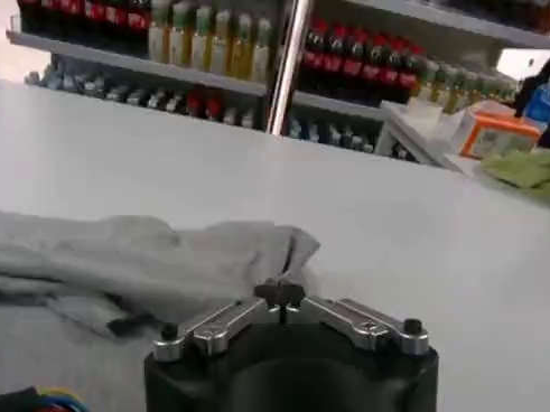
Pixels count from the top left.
Compute the depth of the spot at pixel (412, 242) in camera coordinates. (in meters)
~0.43 m.
Which has the lower depth value, the spot at pixel (279, 124) or the spot at pixel (390, 239)?
The spot at pixel (390, 239).
Depth of the spot at pixel (53, 192) from the viewer? (in meters)
~0.36 m.
In this image, which is closer: the spot at pixel (427, 68) or the spot at pixel (67, 113)?
The spot at pixel (67, 113).
What is the depth value of the spot at pixel (106, 214)? (in meters)
~0.35 m.
Compute the norm of the vector from the spot at pixel (106, 214) to the spot at pixel (67, 113). (in meters)
~0.28 m.
